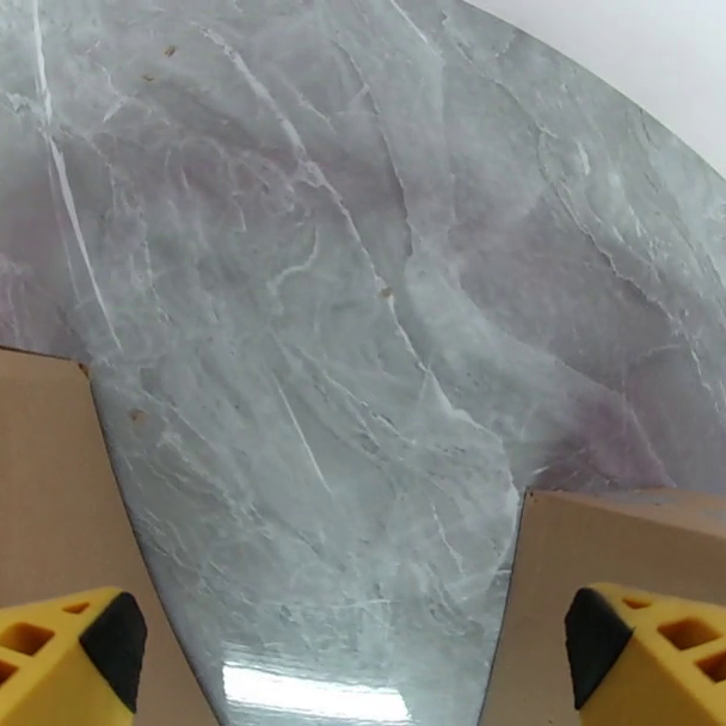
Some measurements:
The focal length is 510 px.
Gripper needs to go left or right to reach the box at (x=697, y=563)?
right
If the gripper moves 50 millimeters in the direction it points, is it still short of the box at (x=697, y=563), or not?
no
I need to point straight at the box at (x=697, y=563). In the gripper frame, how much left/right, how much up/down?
122 millimeters to the right and 42 millimeters down
